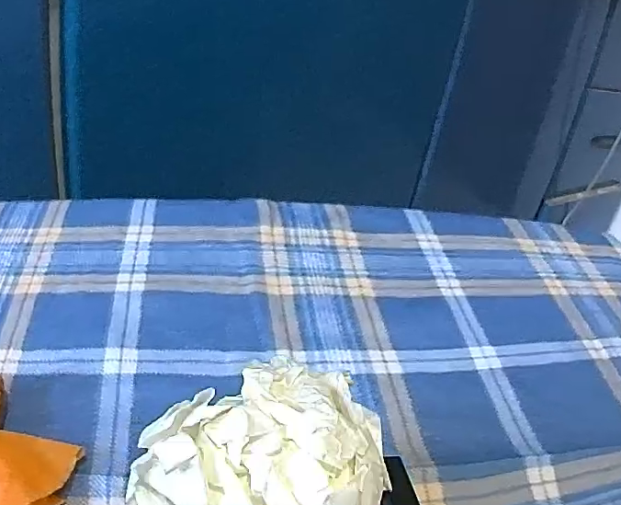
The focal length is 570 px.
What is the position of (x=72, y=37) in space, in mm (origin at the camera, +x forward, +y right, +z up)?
(403, -186, 177)

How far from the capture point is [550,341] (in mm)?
254

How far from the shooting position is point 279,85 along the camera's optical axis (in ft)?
1.808

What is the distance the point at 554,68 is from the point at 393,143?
1.118ft

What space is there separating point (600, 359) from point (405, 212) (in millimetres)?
139

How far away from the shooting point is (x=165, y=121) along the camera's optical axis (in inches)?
19.68

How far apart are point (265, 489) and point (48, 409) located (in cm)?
12.8

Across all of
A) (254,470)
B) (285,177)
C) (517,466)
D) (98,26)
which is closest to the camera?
(254,470)

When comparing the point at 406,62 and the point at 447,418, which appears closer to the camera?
the point at 447,418

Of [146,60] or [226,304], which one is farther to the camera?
[146,60]

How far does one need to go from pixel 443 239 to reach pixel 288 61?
0.307 meters

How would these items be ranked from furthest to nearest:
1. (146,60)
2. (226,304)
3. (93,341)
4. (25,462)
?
(146,60) → (226,304) → (93,341) → (25,462)

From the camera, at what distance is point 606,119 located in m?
1.006

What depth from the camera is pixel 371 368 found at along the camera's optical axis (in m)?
0.223

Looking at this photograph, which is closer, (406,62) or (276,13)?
(276,13)

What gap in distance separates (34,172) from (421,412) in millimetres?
392

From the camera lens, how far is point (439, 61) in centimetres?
65.9

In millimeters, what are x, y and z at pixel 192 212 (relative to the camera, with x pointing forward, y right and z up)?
(296, -62, 22)

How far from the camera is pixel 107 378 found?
0.198 m

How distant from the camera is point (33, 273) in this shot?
24.0cm

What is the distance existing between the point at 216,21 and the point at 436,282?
1.067ft

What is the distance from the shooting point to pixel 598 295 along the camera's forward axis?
0.295m

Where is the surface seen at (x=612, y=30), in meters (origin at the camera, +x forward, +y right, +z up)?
(0.847, 0.528, 0.404)
